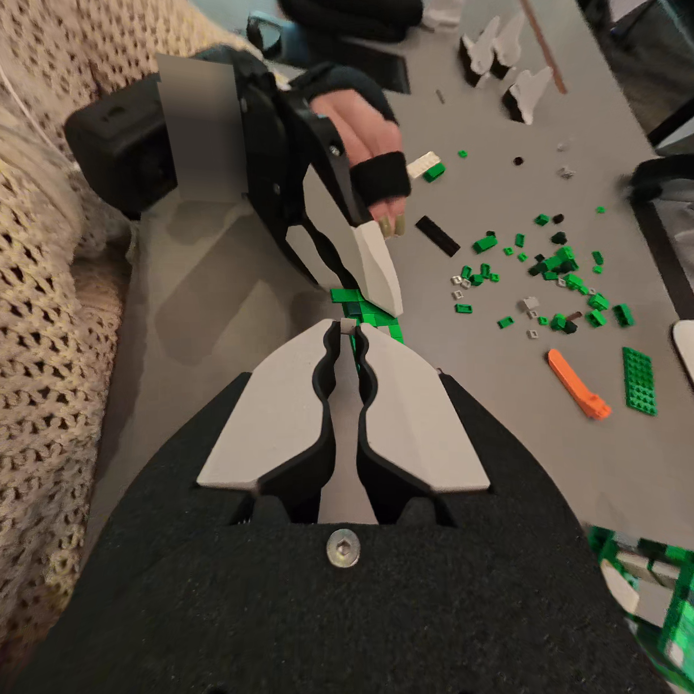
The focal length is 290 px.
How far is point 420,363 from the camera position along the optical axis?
99 millimetres

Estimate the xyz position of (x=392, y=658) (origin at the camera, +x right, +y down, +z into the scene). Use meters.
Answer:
(0.006, 0.041, 0.039)

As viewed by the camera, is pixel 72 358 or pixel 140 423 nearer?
pixel 72 358

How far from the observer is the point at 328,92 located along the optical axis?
0.161 meters

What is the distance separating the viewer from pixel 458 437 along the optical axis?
0.074 meters

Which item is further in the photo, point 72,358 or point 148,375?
point 148,375

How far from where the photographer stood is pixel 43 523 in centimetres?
14.8

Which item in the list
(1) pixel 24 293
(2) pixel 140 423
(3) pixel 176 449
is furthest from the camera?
(2) pixel 140 423

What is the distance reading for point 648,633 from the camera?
0.166 m

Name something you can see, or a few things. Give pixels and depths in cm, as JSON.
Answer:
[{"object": "bench", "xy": [488, 432], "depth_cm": 7.5}, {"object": "studded green plate", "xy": [638, 380], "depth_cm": 29.2}, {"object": "orange brick separator", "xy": [574, 382], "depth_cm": 26.9}]

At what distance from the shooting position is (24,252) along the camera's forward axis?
0.412ft

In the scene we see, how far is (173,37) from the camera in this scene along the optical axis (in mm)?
199

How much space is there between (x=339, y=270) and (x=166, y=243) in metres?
0.143

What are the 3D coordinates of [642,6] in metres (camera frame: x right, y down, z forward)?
(2.579, -2.974, 2.545)

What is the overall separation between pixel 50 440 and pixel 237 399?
11.7cm

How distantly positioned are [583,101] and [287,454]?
0.765m

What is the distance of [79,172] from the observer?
16.1 centimetres

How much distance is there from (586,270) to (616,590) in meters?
0.299
